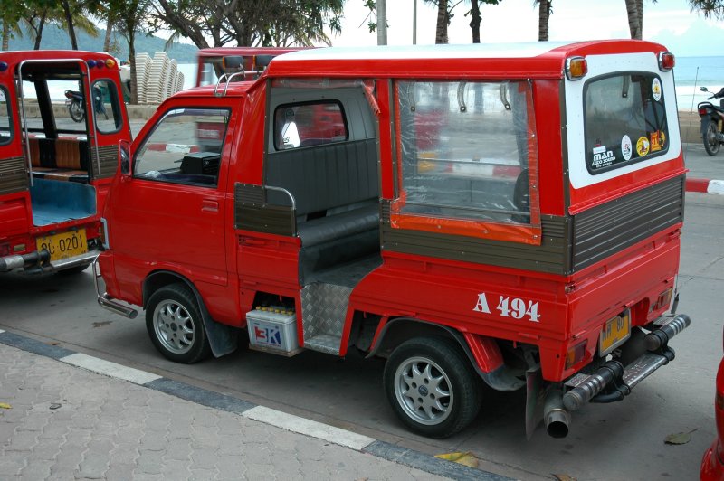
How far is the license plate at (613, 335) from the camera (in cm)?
412.3
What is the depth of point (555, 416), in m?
3.910
